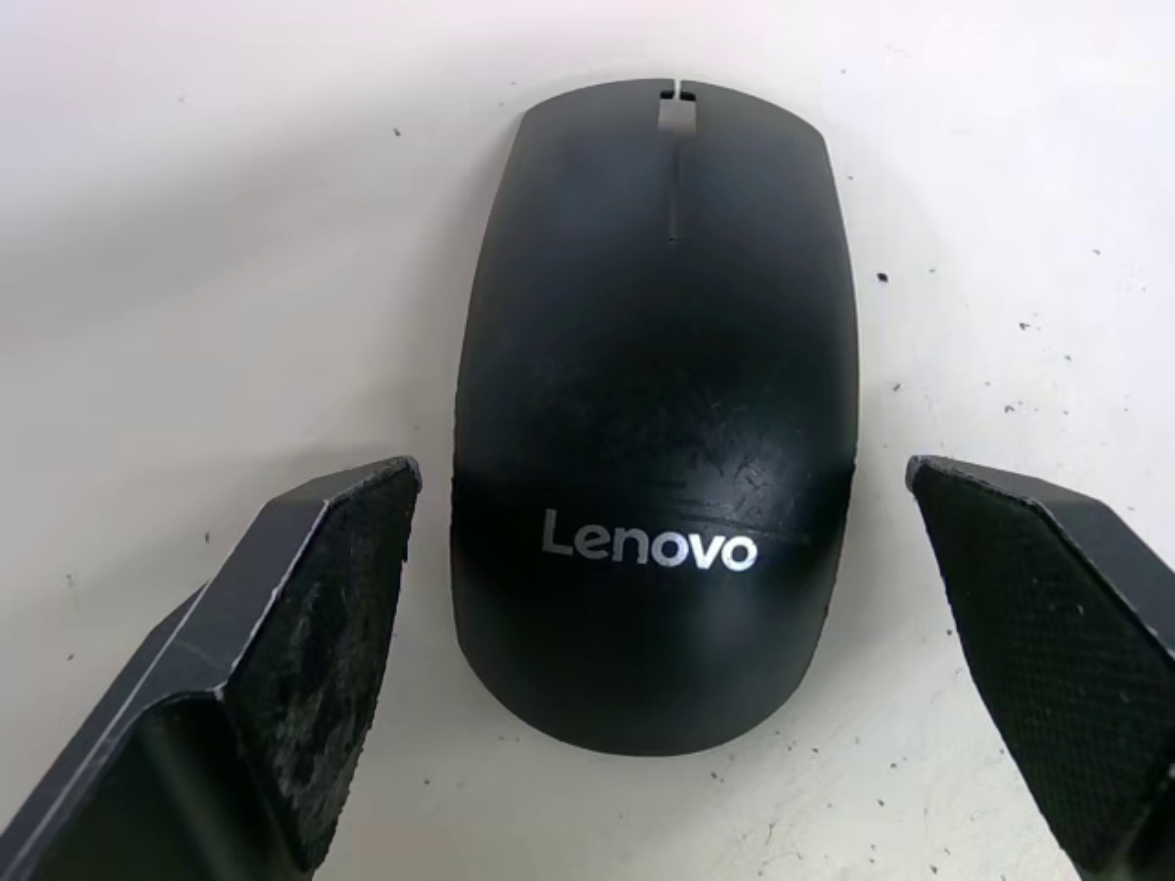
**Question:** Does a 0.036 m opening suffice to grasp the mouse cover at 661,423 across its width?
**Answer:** No

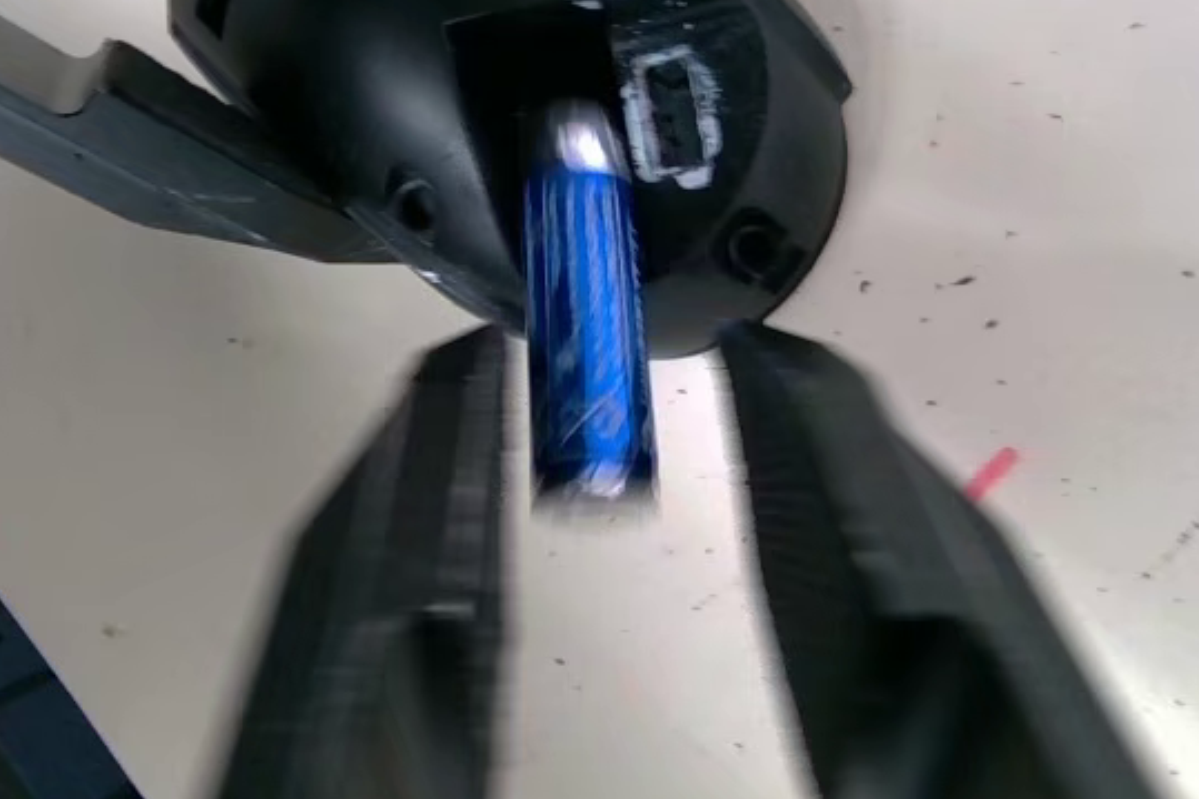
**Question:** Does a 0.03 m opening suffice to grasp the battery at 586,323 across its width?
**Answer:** Yes

